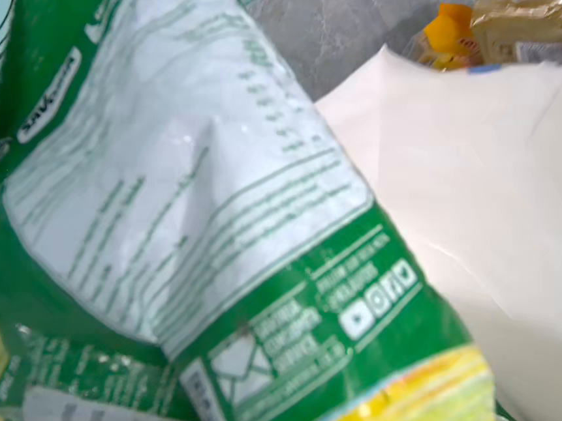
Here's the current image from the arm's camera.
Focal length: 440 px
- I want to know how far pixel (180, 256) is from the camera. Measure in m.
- 0.071 m
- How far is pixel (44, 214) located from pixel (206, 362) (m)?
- 0.042 m
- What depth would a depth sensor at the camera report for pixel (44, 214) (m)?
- 0.084 m
